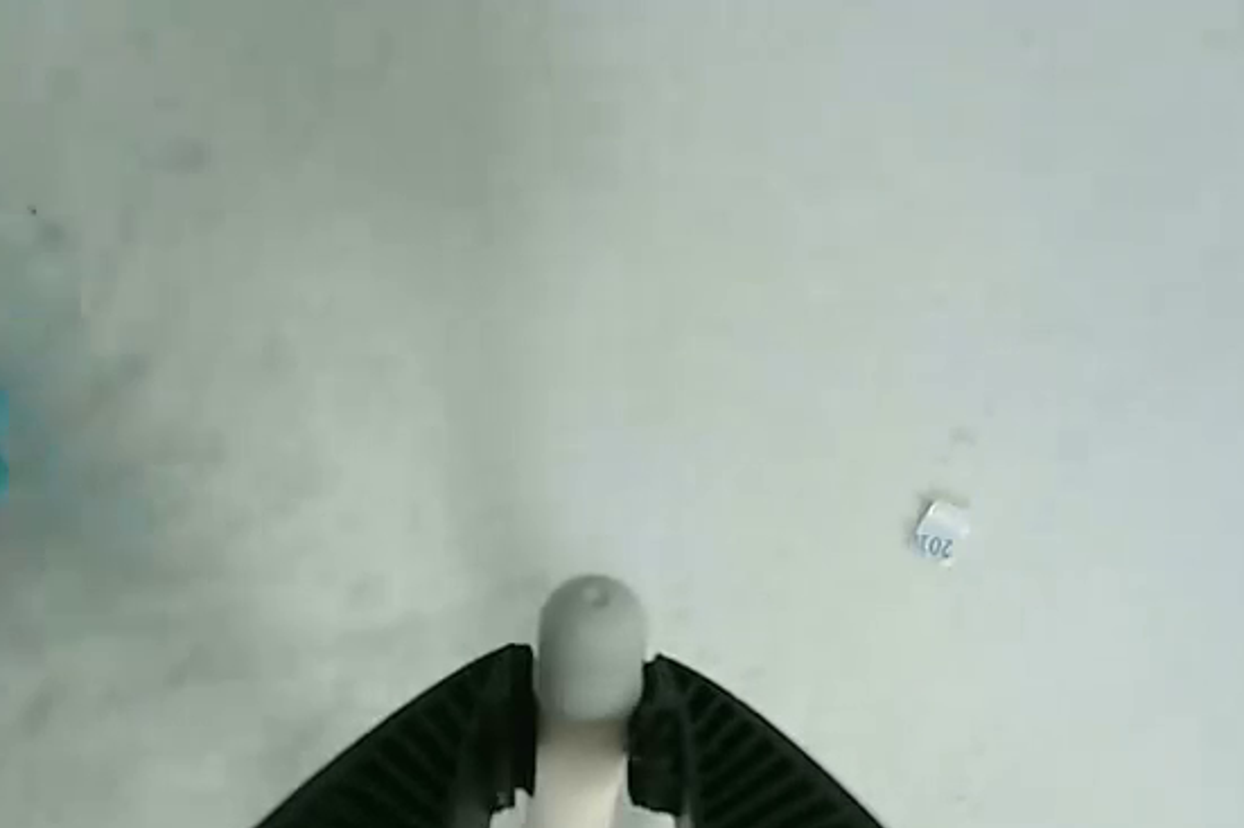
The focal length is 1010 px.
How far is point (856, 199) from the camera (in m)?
0.228
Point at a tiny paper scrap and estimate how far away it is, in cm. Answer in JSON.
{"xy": [942, 533], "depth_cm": 24.2}
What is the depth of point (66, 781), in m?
0.207
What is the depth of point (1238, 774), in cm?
26.7
